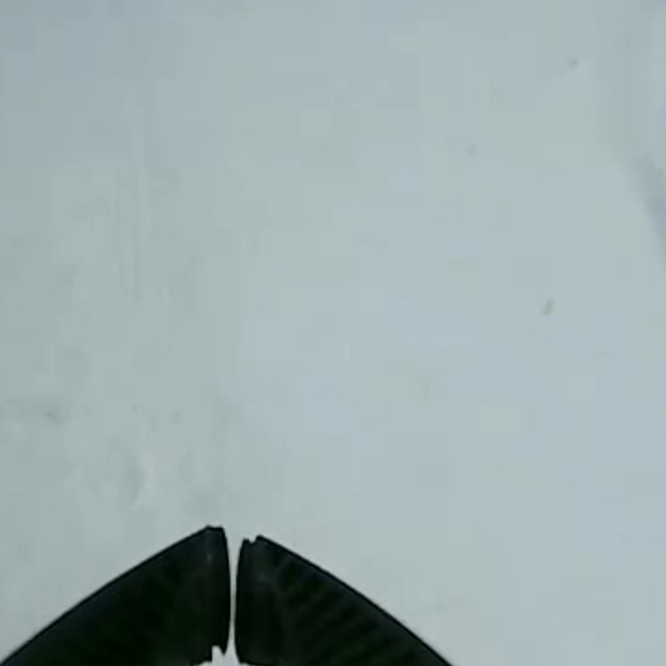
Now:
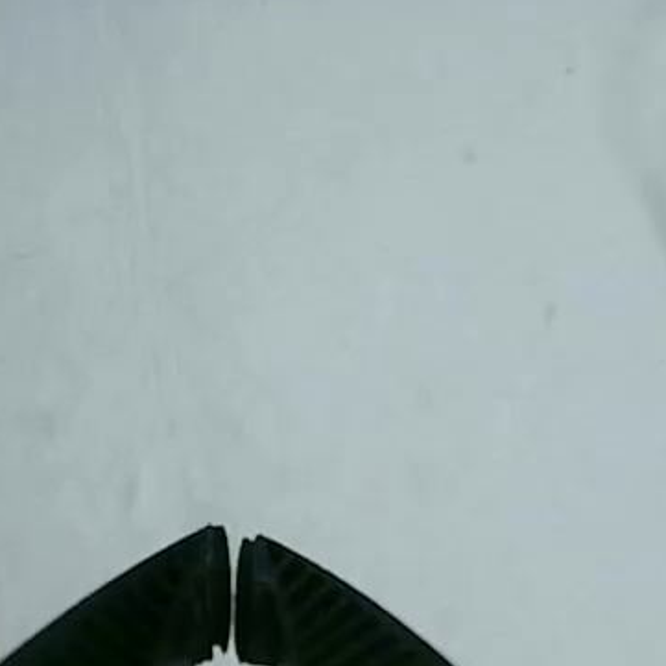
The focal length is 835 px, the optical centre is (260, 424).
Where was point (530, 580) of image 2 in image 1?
[523, 571]
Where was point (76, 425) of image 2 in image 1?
[78, 418]
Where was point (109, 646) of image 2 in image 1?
on the gripper
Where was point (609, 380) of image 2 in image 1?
[603, 375]
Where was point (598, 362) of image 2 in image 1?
[593, 357]
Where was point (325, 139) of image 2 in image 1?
[325, 134]
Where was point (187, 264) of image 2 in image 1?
[188, 259]
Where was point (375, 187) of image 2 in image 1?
[374, 182]
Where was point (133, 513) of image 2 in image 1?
[134, 505]
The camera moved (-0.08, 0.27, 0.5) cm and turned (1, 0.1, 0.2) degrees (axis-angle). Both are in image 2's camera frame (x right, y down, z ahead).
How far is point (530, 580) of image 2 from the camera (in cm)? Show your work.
Match in image 1: (523, 571)
Lens distortion: small
Corrected for the turn = (523, 571) rotated by (-1, -0.1, -0.2) degrees = (523, 585)
Disparity in x = 523 − 530 = -7 px, too small to triangulate
Depth ≈ 27.5 cm
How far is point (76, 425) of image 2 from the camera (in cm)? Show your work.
Match in image 1: (78, 418)
Lens distortion: small
Corrected for the turn = (78, 418) rotated by (-1, -0.1, -0.2) degrees = (76, 433)
Disparity in y = 433 − 425 = 8 px, too small to triangulate
Depth ≈ 27.3 cm
